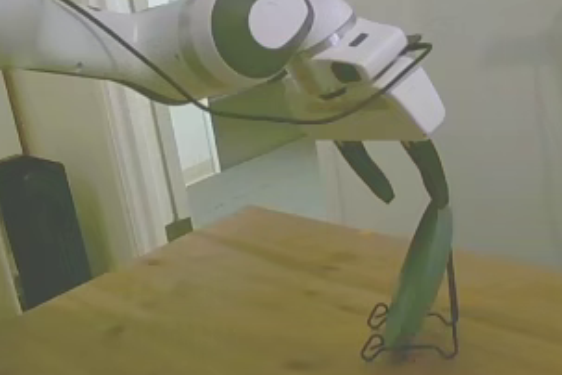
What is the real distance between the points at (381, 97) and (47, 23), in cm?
29.9
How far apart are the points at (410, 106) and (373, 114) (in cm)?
5.8
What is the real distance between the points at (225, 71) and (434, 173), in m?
0.255
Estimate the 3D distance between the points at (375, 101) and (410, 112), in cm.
4.8
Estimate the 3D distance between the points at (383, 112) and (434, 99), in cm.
5.3
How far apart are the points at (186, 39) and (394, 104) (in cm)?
19.9
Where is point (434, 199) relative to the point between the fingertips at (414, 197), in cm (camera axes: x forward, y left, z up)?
-4.6, -1.8, 0.3
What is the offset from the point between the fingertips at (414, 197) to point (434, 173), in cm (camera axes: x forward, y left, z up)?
-5.5, -1.7, 3.0
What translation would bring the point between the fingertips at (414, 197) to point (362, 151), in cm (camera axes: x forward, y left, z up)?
0.6, 5.8, 5.1
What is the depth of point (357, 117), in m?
0.741
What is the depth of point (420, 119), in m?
0.676
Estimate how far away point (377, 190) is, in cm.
82.5
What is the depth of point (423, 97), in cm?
68.0
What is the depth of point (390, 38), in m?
0.677
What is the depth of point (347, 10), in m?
0.705
